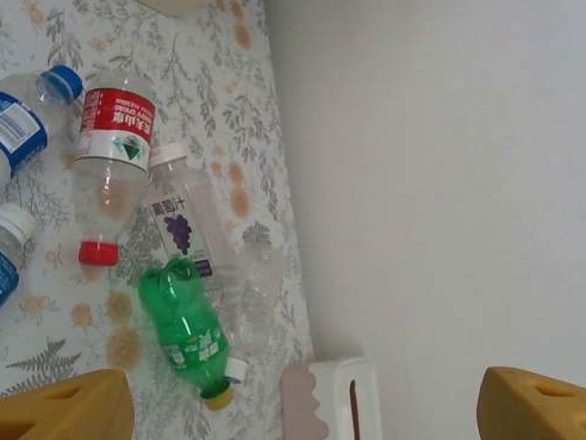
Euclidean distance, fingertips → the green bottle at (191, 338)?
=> 14.8 inches
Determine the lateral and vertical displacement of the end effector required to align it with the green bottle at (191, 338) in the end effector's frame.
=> 4.2 inches to the left / 8.9 inches down
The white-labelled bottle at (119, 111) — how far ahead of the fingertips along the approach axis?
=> 13.4 inches
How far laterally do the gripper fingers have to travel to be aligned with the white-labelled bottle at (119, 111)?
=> 6.3 inches to the left
